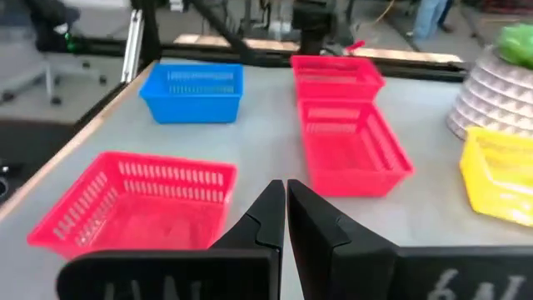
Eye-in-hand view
To bring the tool in line with the top blue basket at (201, 82), nudge it left.
The lateral correction needed for the red basket at (358, 161) is to the right.
The approach-axis offset between the TCP and the yellow basket at (496, 159) is 24 cm.
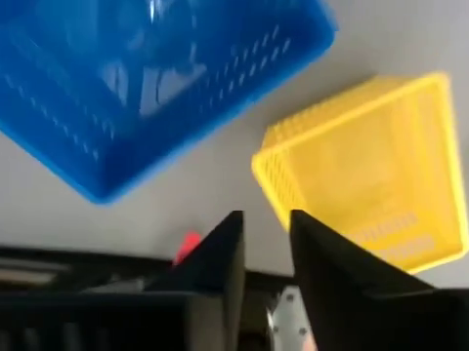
To bring the tool in line with the top blue basket at (106, 79), nudge it left.
The lateral correction needed for the yellow basket at (356, 161) is to the right.
The approach-axis offset between the TCP and the top blue basket at (106, 79) is 12 cm.
